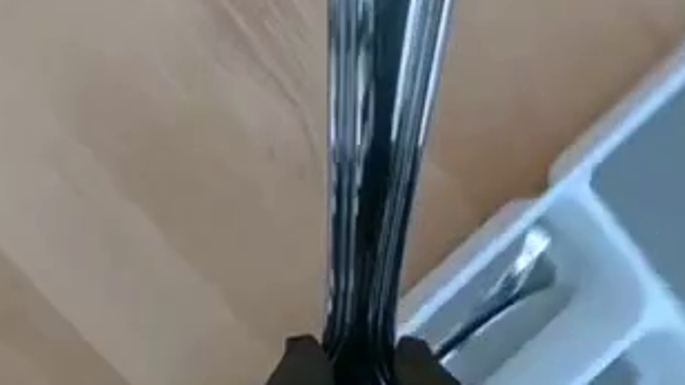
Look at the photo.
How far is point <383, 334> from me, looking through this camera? The depth is 9.9 centimeters.
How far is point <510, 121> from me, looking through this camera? The depth is 28.0 centimeters.
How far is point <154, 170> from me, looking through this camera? The depth is 25.4 centimeters.
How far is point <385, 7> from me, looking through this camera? The depth is 9.0 centimeters.
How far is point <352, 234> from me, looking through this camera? The depth is 9.6 centimeters.
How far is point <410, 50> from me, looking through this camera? The depth is 9.1 centimeters.
